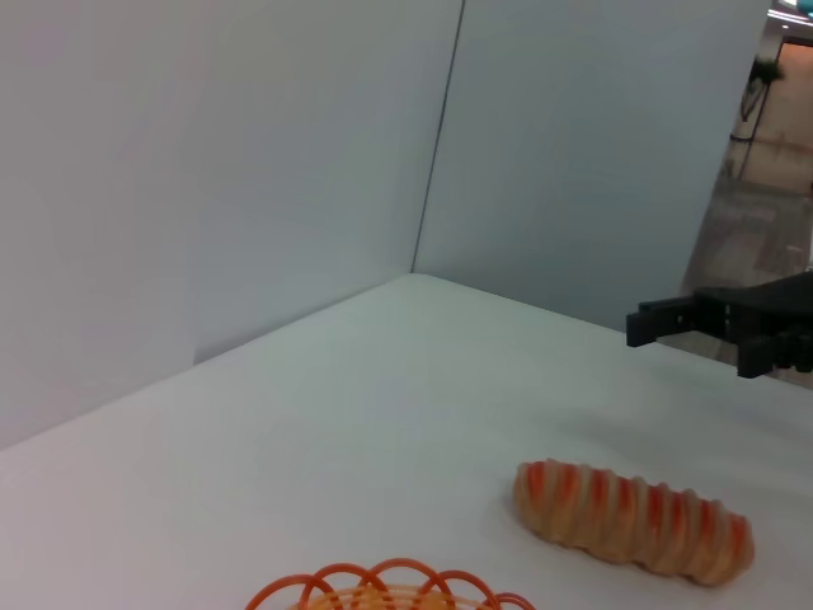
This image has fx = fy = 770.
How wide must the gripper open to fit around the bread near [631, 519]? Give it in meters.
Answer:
~0.051 m
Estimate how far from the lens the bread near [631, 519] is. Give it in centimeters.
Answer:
~43.7 cm
